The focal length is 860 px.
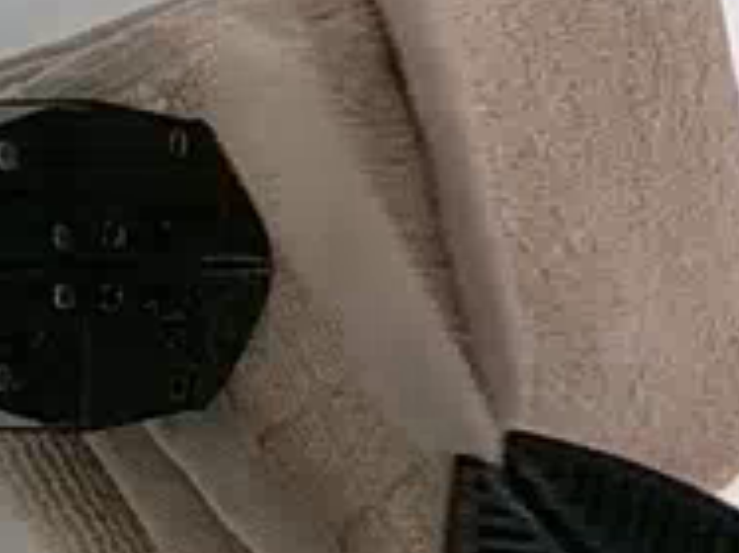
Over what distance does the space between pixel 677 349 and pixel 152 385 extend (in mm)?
129

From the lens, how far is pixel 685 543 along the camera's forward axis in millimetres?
129

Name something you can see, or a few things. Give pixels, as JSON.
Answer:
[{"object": "towel", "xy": [622, 132]}]

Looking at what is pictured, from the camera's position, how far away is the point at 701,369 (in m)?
0.219

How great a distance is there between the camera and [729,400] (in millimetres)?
225

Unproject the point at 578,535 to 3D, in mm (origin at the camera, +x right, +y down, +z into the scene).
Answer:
(33, 40, 130)

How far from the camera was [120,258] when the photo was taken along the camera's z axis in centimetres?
15.0

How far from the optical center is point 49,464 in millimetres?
183

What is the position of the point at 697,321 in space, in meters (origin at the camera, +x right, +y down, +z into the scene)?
(0.087, 0.012, 0.216)

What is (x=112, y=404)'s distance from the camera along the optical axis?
14.9cm

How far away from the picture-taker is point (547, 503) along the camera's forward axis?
0.443 ft

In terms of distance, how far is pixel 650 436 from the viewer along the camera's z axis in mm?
210
